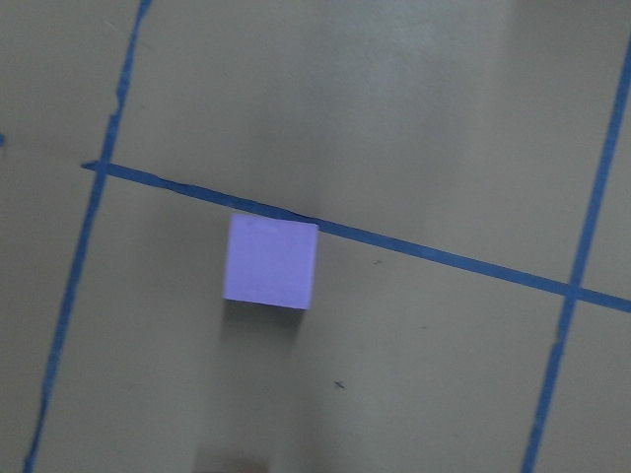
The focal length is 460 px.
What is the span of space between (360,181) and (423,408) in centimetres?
19.5

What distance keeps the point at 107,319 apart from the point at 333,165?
0.750ft

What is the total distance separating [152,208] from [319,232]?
142 mm

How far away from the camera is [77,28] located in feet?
1.259

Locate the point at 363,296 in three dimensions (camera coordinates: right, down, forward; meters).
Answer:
(0.039, 0.051, 0.378)

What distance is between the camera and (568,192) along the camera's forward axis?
376 millimetres

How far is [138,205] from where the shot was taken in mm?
382

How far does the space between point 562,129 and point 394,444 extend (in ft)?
0.969

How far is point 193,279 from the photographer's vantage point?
14.98 inches

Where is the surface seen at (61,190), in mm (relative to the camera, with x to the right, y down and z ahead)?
(-214, -37, 383)

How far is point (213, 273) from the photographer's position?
0.380 meters

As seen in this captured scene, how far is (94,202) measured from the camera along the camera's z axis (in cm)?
38.2

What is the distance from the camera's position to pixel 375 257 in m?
0.378

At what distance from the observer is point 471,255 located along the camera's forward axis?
37.7cm

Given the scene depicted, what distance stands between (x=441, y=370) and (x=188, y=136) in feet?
0.938

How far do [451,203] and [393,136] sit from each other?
73 millimetres

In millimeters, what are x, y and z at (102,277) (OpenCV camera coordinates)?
(-180, 36, 382)

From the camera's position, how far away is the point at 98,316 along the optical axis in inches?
15.01
